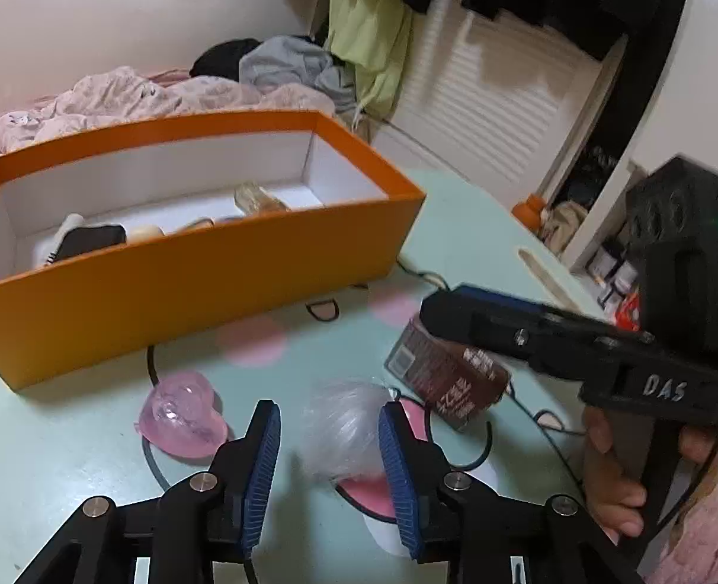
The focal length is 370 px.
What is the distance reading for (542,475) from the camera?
167 mm

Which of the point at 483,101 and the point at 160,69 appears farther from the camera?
the point at 160,69

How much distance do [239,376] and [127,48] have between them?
55.40 inches

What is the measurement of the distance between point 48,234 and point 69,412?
137 millimetres

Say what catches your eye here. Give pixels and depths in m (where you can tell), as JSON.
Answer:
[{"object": "fluffy white-grey tuft", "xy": [343, 427], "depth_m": 0.128}, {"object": "pale green cartoon-print table", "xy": [3, 485]}]

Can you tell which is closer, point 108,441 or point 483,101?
point 108,441

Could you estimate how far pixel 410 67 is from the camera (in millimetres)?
936

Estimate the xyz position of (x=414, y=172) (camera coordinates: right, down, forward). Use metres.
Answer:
(0.065, -0.136, 0.396)

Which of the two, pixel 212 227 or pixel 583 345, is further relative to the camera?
pixel 212 227

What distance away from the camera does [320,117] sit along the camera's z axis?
256 millimetres

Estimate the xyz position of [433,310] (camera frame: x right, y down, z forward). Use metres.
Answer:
(0.028, 0.007, 0.132)

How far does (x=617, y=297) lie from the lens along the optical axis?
65.1 centimetres

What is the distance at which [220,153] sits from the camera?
0.234 meters

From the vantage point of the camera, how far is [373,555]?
0.119m

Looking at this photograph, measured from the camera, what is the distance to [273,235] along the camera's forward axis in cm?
15.4

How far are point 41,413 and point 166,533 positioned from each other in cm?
12.1

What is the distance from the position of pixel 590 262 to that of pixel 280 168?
796mm

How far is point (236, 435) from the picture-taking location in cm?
14.0
